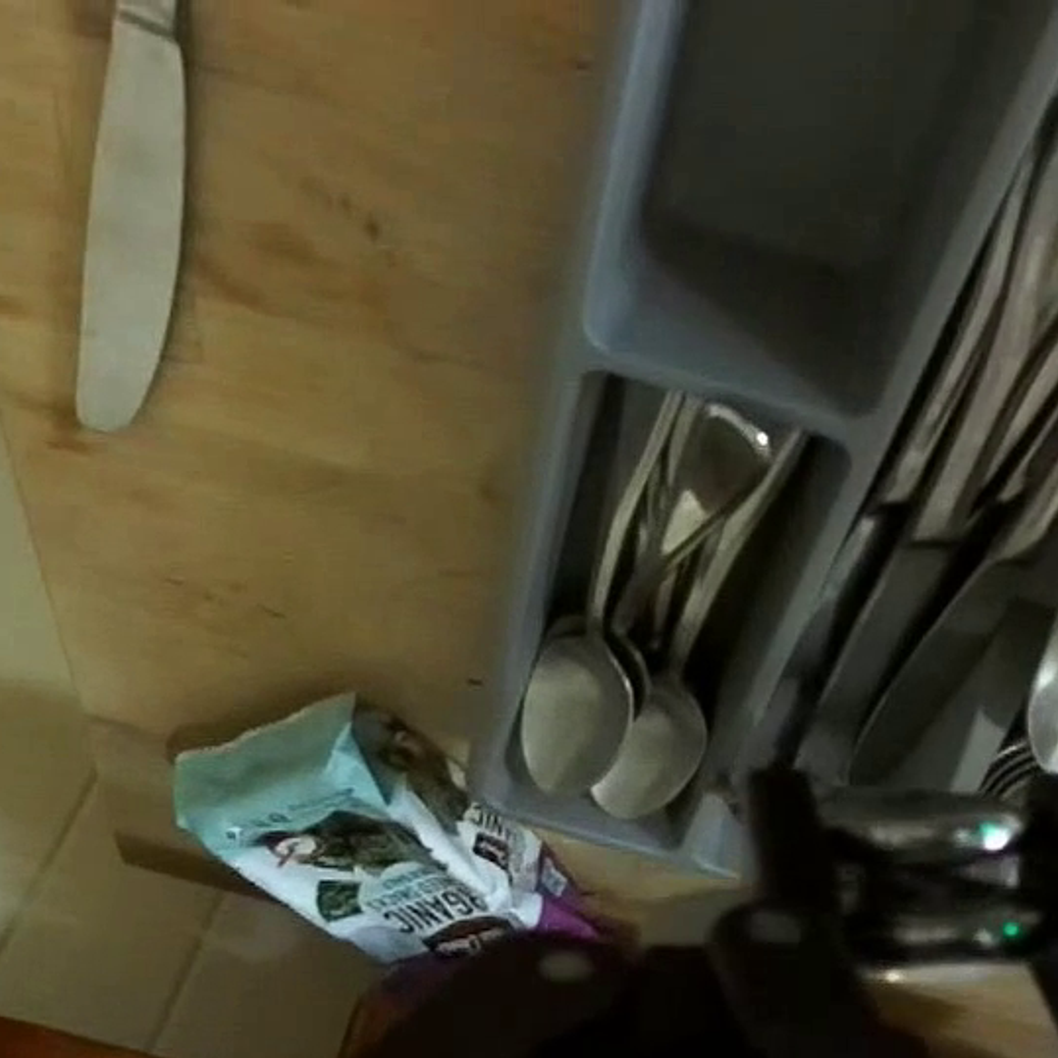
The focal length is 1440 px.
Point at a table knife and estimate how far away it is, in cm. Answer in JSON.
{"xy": [136, 216], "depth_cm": 33.9}
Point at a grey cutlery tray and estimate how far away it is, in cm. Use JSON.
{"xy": [811, 158], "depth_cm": 29.2}
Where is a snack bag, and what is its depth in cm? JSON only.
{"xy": [368, 845], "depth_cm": 48.6}
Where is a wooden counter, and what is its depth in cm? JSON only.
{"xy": [309, 354], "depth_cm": 36.7}
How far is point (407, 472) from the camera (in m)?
0.39
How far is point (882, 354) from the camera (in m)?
0.29
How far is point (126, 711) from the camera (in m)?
0.52
